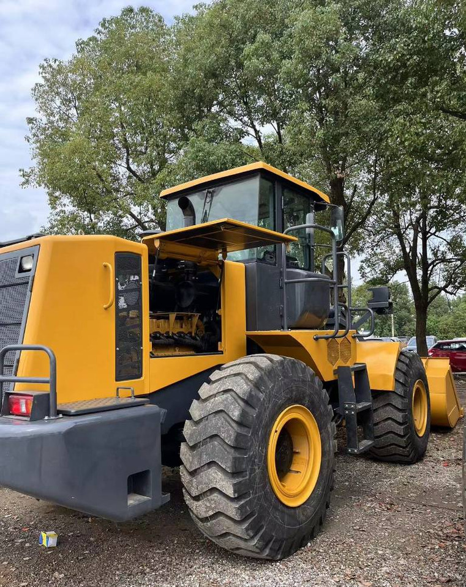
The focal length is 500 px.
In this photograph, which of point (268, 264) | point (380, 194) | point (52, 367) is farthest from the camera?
point (380, 194)

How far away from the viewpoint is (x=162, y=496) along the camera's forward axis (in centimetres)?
307

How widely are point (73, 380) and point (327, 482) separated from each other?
6.89 ft

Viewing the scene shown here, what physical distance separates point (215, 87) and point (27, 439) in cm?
1438

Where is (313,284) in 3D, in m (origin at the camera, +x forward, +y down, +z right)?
(4.84, -0.09, 0.78)

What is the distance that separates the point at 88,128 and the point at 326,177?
8.79 meters

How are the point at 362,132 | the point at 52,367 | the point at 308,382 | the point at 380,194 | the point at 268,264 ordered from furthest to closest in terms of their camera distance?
the point at 380,194
the point at 362,132
the point at 268,264
the point at 308,382
the point at 52,367

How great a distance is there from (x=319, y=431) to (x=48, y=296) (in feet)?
7.46

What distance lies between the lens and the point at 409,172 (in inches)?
451

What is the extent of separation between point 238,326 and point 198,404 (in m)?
1.21

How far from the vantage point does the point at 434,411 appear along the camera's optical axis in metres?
7.35

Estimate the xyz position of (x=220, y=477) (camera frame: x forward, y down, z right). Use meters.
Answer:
(3.07, 1.13, -0.08)

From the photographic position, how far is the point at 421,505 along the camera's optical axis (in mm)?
4484

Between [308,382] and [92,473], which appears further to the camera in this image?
[308,382]

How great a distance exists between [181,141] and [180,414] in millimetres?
13287

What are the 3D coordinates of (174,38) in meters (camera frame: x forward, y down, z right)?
(18.69, -9.51, -2.17)

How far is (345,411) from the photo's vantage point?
479 cm

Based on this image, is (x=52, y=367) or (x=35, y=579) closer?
(x=52, y=367)

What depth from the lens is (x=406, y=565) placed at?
331 centimetres

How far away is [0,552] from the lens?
364cm

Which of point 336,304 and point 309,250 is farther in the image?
point 309,250

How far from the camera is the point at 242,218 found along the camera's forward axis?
4609 millimetres

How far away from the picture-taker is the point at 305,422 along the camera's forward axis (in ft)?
12.6
